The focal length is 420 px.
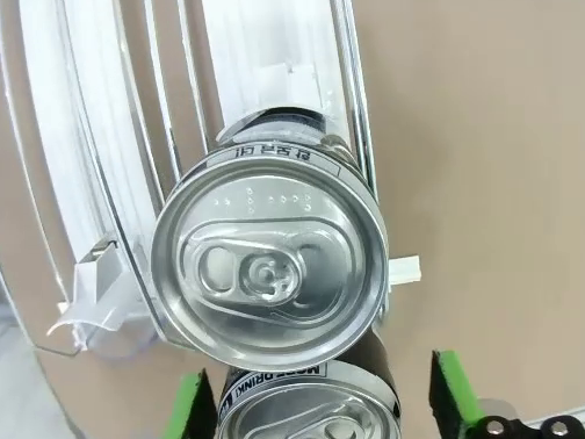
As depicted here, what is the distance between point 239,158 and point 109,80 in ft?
0.574

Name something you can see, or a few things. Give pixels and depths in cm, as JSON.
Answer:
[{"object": "dark can", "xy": [309, 433], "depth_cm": 10.6}]

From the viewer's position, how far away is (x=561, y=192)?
229 mm

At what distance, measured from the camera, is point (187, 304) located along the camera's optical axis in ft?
0.316

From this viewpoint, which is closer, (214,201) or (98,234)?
(214,201)

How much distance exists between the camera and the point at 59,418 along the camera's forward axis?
4.733 ft

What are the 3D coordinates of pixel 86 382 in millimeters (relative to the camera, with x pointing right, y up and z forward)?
(-168, -127, 292)

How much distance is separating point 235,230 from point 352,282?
0.093ft

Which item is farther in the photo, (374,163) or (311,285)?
(374,163)

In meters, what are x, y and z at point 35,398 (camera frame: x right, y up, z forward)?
(-1.030, -0.681, 1.336)

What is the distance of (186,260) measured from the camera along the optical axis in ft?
0.305

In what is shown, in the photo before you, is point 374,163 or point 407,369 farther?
point 407,369

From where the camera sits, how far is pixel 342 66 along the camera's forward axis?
0.213m

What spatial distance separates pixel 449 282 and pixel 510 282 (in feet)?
0.145

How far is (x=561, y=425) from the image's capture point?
0.274 feet

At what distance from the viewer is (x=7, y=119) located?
226 mm

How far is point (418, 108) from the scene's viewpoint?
0.219 metres

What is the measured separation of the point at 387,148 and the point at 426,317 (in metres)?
0.115
